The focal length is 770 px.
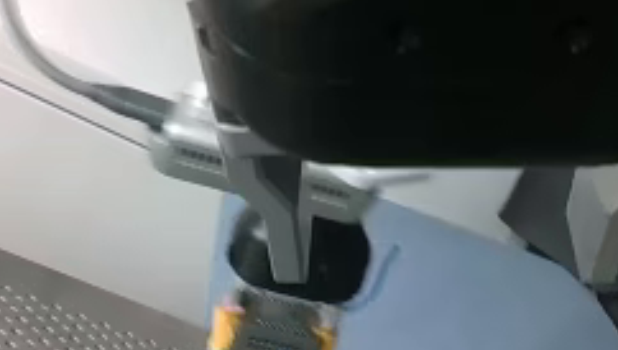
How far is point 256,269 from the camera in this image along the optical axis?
0.381 meters

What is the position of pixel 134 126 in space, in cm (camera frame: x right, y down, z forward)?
(-24.3, -6.7, 112.4)

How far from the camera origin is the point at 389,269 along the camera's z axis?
1.052 m

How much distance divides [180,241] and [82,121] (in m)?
0.215

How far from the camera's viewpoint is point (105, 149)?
1.127 meters

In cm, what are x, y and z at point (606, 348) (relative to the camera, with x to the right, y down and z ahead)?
(44.4, 25.9, 111.2)

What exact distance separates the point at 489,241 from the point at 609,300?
22.4cm

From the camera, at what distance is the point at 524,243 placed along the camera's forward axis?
1417 millimetres

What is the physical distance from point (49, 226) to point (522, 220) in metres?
0.795

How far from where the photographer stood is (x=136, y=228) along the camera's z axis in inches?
45.42

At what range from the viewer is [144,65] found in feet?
4.119

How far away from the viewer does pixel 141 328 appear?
2.247 ft

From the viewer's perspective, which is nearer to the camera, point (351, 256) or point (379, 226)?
point (351, 256)

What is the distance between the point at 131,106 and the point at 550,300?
1008 millimetres

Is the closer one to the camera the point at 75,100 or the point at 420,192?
the point at 75,100

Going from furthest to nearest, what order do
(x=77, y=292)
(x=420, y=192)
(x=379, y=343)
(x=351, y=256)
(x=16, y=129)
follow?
(x=420, y=192) → (x=16, y=129) → (x=379, y=343) → (x=77, y=292) → (x=351, y=256)

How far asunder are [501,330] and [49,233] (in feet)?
2.132

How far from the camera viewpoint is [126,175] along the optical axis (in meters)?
1.137

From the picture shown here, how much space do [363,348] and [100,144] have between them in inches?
19.38

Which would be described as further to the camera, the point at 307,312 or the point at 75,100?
the point at 75,100

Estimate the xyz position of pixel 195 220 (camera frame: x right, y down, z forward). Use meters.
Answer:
(-0.167, 0.068, 1.164)

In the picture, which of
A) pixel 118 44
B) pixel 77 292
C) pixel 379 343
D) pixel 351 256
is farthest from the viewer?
pixel 118 44

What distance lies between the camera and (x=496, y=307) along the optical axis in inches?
42.52
